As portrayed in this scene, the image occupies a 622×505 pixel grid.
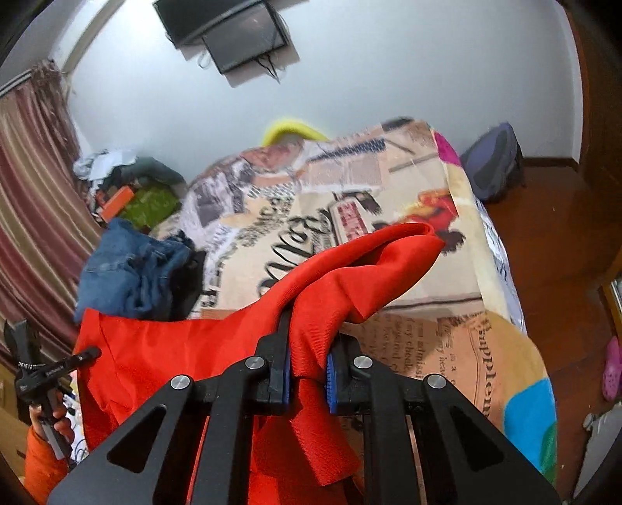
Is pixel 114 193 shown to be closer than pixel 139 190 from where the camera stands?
Yes

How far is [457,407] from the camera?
0.165 feet

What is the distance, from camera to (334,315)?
9.8 cm

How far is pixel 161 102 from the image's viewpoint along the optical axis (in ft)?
3.632

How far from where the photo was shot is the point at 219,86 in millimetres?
1043

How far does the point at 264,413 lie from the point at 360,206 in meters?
0.431

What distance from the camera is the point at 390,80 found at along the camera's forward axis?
0.915m

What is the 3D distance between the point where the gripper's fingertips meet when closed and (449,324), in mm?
164

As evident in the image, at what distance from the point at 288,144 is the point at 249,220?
0.983ft

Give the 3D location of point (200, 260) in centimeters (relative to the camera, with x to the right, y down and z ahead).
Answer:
(-22.7, 0.6, 49.6)

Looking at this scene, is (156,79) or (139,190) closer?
(156,79)

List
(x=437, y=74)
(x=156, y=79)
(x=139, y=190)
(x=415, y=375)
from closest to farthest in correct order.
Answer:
(x=415, y=375) → (x=437, y=74) → (x=156, y=79) → (x=139, y=190)

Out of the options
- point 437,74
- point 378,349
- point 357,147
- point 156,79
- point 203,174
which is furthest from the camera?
point 156,79

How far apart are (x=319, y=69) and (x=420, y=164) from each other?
2.998 feet

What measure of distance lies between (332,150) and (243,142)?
3.264 feet

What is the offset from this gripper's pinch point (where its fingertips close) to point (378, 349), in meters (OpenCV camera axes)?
(0.065, 0.044, 0.062)

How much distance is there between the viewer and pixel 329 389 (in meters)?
0.073

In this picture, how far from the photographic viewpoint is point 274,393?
0.223ft

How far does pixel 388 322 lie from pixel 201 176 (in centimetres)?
66.5

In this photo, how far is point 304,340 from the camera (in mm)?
93

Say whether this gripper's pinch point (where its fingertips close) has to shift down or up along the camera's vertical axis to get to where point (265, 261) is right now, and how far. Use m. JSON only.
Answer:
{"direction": "up", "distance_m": 0.030}

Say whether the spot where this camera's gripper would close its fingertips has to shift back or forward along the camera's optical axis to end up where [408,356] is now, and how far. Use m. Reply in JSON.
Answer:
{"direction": "forward", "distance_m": 0.052}

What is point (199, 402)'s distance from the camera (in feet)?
0.203

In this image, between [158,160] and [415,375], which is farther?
[158,160]

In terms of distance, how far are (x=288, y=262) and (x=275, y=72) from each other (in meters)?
1.177

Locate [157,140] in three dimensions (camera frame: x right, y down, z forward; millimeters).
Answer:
(-1033, -830, 1314)

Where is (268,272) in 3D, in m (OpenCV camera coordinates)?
(-0.046, 0.020, 0.316)
